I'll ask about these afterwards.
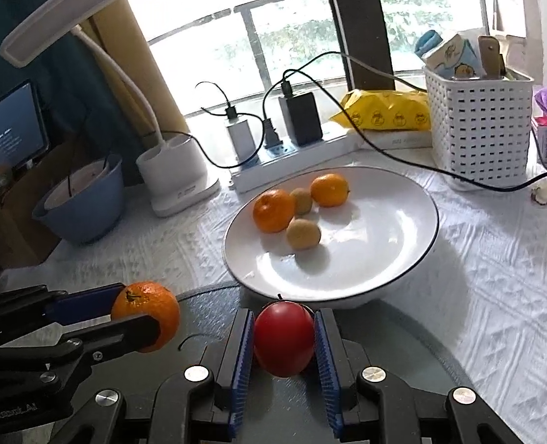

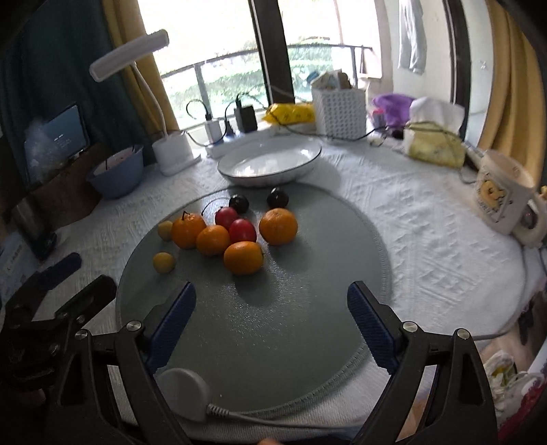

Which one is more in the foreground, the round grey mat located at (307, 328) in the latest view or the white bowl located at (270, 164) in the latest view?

The round grey mat

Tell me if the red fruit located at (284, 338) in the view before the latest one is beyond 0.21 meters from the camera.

Nope

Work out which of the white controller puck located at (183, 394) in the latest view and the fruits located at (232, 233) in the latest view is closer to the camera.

The white controller puck

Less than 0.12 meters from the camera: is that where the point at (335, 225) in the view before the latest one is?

Nope

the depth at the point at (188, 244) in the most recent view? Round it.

Approx. 0.23 meters

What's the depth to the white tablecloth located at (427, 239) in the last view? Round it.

Approx. 0.19 meters

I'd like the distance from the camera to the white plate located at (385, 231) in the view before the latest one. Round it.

Approx. 0.24 meters

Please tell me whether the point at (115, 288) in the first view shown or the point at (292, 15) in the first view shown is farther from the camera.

The point at (292, 15) in the first view shown

